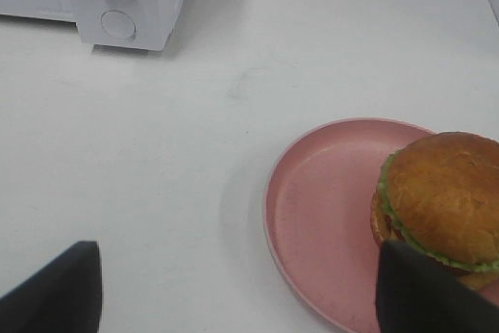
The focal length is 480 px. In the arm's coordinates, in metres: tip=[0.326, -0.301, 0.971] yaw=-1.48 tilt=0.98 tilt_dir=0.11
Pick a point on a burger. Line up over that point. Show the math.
Burger: at (462, 192)
Spot straight below the gripper: below the image
Gap right in the image ≈ 0.142 m
Gap up in the image ≈ 0.110 m
Image right, in the arm's axes = (cos(yaw), sin(yaw)) = (cos(-1.48), sin(-1.48)) = (0.091, -0.996)
Image up, in the arm's axes = (-sin(yaw), cos(yaw)) = (0.996, 0.091)
Move = gap right × image right + gap up × image up = 0.142 × (0.091, -0.996) + 0.110 × (0.996, 0.091) = (0.122, -0.131) m
Goal = tip + move = (0.326, -0.301) + (0.122, -0.131) = (0.448, -0.432) m
Distance to move = √(0.122² + (-0.131)²) = 0.179 m
Lined up already (within 0.02 m)? 0.179 ≥ 0.02, so no
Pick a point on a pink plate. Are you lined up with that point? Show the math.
Pink plate: at (318, 217)
Spot straight below the gripper: below the image
Gap right in the image ≈ 0.065 m
Gap up in the image ≈ 0.139 m
Image right, in the arm's axes = (cos(yaw), sin(yaw)) = (cos(-1.48), sin(-1.48)) = (0.091, -0.996)
Image up, in the arm's axes = (-sin(yaw), cos(yaw)) = (0.996, 0.091)
Move = gap right × image right + gap up × image up = 0.065 × (0.091, -0.996) + 0.139 × (0.996, 0.091) = (0.144, -0.052) m
Goal = tip + move = (0.326, -0.301) + (0.144, -0.052) = (0.470, -0.353) m
Distance to move = √(0.144² + (-0.052)²) = 0.153 m
Lined up (within 0.02 m)? 0.153 ≥ 0.02, so no
